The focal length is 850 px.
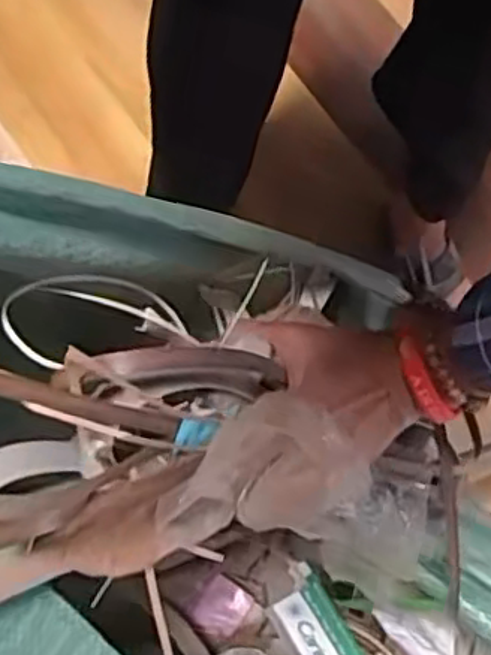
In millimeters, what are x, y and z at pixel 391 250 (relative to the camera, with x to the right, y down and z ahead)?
(197, -104, 1128)

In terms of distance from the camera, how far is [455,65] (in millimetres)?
747

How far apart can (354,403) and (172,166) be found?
47.5cm

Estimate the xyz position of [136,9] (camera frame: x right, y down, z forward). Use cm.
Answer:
(-18.0, -53.4, 143.7)

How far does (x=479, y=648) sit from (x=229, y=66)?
1.816ft

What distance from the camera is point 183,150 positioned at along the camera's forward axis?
0.82 meters

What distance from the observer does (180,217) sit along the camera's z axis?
391 mm

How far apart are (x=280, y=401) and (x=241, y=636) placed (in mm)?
386

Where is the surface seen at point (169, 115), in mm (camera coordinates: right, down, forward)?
(-68, -195, 786)

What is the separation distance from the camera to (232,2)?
0.66 metres

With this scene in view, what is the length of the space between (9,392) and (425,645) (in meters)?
0.49

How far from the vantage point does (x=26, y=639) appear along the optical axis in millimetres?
435

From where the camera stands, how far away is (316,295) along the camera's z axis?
20.94 inches

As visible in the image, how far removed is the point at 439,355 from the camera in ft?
1.47

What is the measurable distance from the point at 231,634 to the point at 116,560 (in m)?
0.37

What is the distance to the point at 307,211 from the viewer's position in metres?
1.17

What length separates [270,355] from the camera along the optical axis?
46.9 centimetres
